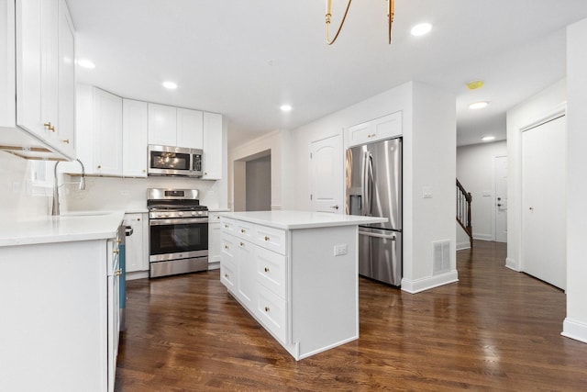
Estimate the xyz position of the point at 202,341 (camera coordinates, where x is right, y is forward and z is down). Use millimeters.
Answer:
(-703, 2080, 1116)

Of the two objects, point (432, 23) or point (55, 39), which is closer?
point (55, 39)

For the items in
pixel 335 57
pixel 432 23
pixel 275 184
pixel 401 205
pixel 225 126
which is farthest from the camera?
pixel 275 184

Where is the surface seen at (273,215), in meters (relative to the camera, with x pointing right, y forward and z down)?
(-0.19, 2.62, 0.19)

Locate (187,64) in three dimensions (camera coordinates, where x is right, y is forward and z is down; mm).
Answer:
(-1092, 2785, -1352)

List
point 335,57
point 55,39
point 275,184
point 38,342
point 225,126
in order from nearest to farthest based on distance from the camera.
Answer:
point 38,342, point 55,39, point 335,57, point 225,126, point 275,184

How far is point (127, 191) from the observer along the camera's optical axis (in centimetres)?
399

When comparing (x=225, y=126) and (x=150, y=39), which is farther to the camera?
(x=225, y=126)

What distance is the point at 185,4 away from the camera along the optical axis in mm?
1909

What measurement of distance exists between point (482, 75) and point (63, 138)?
4.00 meters

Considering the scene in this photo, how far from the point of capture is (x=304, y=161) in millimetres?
5270

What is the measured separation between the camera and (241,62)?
9.05 feet

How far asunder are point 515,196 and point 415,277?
2.28 m

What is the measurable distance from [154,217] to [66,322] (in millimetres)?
2635

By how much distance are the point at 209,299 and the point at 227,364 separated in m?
1.23

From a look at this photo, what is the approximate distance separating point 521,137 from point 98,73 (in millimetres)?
5635

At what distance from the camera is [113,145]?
3.62 meters

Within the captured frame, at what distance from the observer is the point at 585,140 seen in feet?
6.81

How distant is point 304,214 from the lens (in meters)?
2.67

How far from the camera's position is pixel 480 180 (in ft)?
22.7

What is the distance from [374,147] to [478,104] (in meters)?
1.83

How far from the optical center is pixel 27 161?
1903 millimetres

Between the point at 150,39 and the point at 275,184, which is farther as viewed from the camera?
the point at 275,184
